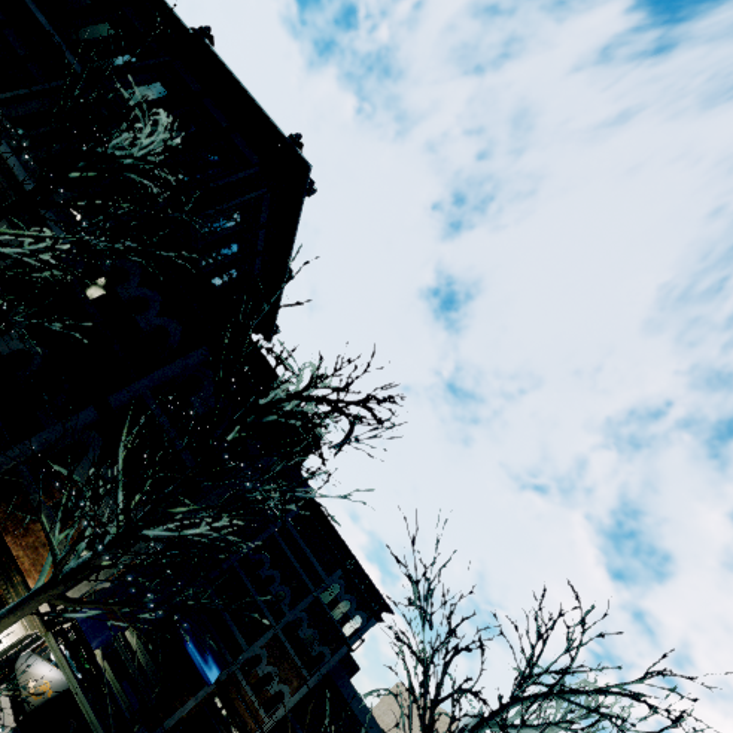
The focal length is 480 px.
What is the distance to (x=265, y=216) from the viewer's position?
612 inches

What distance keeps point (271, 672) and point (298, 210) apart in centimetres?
2189

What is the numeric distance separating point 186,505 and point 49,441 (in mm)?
3378

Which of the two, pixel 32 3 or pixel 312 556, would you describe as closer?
pixel 32 3

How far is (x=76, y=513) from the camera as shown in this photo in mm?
7929

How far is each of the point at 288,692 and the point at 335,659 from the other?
8.73ft

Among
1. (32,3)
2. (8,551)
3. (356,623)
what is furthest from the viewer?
(356,623)

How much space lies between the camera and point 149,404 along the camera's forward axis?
10803mm

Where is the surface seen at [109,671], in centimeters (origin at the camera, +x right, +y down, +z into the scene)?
(-640, 749, 1181)

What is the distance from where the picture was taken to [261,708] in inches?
909

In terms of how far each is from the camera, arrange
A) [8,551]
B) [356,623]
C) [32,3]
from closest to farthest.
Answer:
[8,551]
[32,3]
[356,623]

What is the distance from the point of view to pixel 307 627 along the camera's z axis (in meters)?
24.9

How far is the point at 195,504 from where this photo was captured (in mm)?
10007

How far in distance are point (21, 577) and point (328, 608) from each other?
19366 mm

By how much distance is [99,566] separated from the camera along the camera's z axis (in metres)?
6.34

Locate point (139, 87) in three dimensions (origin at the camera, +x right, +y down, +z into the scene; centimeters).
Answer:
(-704, -858, 1403)

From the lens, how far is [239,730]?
22677 millimetres

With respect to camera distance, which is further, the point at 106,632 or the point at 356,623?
the point at 356,623

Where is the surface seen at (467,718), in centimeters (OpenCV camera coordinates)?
(564, 2028, 2860)

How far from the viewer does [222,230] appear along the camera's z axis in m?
14.8

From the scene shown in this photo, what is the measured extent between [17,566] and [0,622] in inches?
123

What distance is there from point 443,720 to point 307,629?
14054mm
